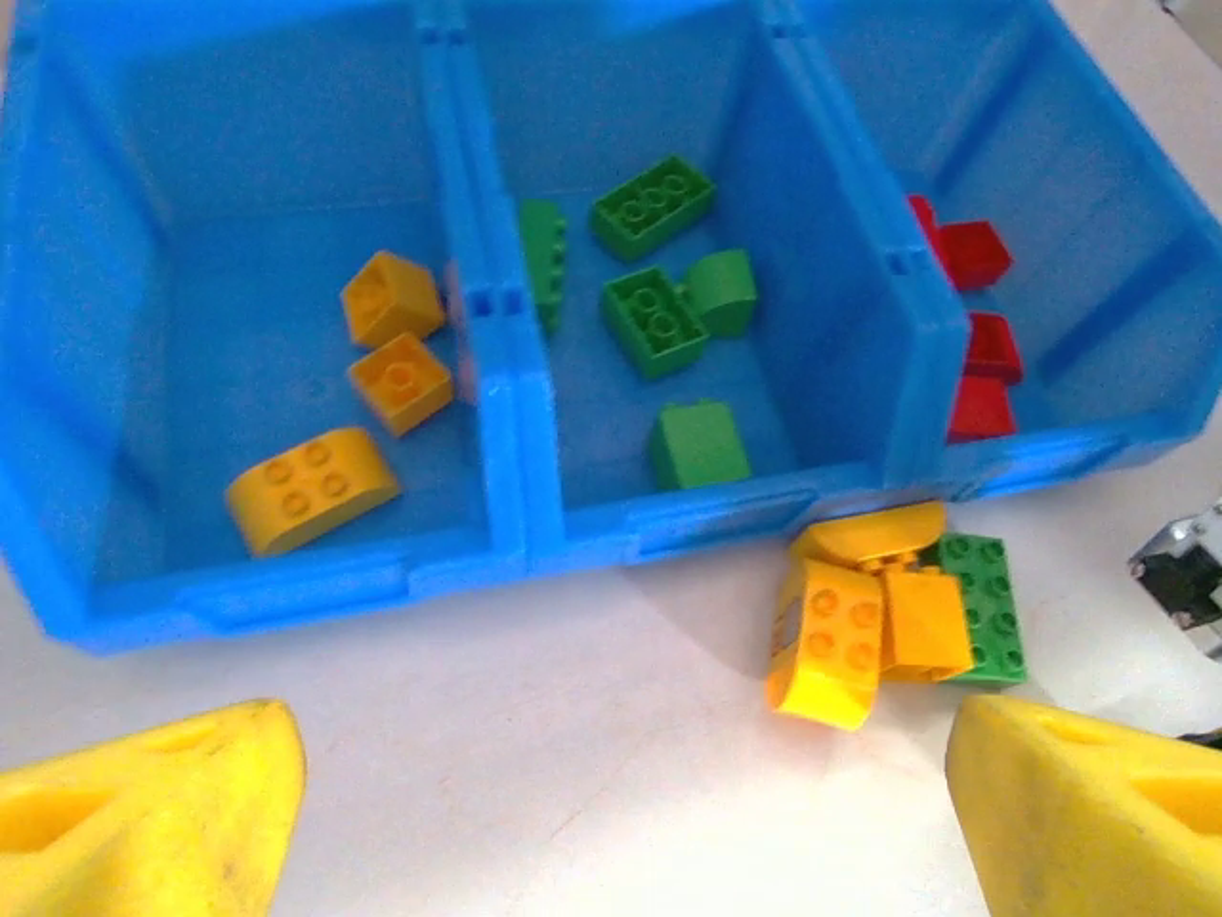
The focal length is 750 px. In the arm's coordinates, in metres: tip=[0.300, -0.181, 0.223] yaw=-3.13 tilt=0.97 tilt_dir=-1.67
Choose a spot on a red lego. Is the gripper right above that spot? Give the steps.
Red lego: pixel (995, 358)
Where the gripper would land: (531, 832)
Gap right in the picture ≈ 0.219 m
Gap up in the picture ≈ 0.213 m
Picture right, in the arm's axes = (cos(yaw), sin(yaw)) = (cos(-3.13), sin(-3.13)) = (-1.000, -0.012)
Picture up, in the arm's axes = (-sin(yaw), cos(yaw)) = (0.012, -1.000)
Move = gap right × picture right + gap up × picture up = 0.219 × (-1.000, -0.012) + 0.213 × (0.012, -1.000) = (-0.216, -0.216) m
New position = tip + move = (0.300, -0.181) + (-0.216, -0.216) = (0.084, -0.397) m
Distance to move = √((-0.216)² + (-0.216)²) = 0.305 m
Lined up (within 0.02 m)? 0.305 ≥ 0.02, so no
